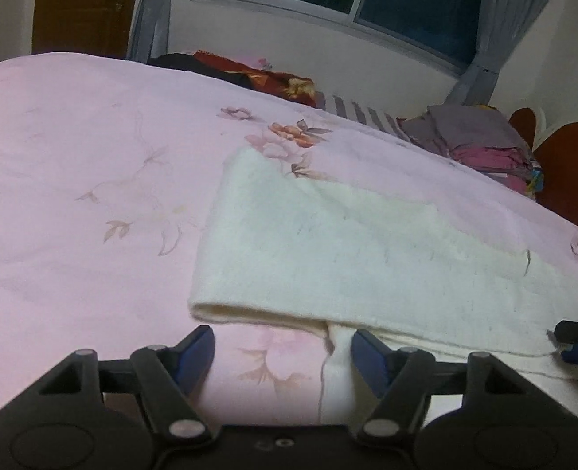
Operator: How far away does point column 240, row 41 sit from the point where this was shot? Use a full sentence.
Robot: The z-distance from the camera to point column 240, row 41 is 62.9 inches.
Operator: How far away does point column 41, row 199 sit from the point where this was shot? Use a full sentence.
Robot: The z-distance from the camera to point column 41, row 199 is 6.9 inches.
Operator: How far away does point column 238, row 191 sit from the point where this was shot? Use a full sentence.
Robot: The z-distance from the camera to point column 238, row 191 is 9.1 inches.
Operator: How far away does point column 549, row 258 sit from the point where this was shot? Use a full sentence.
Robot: The z-distance from the camera to point column 549, row 258 is 13.8 inches.
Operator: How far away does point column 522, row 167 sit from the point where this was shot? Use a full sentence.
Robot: The z-distance from the camera to point column 522, row 167 is 47.0 inches.
